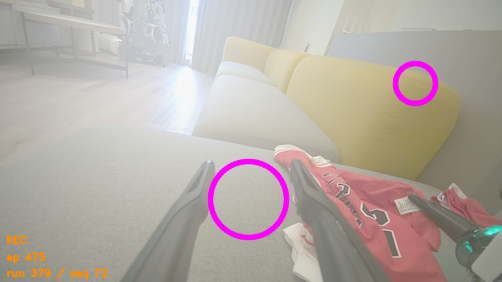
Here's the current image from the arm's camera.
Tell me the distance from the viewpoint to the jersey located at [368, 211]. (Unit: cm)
26 centimetres
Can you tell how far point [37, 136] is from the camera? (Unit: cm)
85 centimetres
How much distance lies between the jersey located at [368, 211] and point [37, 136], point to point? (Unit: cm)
131 centimetres
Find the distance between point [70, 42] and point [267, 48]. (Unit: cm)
235 centimetres
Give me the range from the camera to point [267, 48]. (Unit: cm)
263 centimetres
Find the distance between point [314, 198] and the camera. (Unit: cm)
8 centimetres
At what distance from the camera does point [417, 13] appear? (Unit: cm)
117 centimetres
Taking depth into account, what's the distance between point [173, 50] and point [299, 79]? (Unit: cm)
275 centimetres
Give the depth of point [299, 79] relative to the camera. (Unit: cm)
140 centimetres
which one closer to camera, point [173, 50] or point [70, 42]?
point [70, 42]
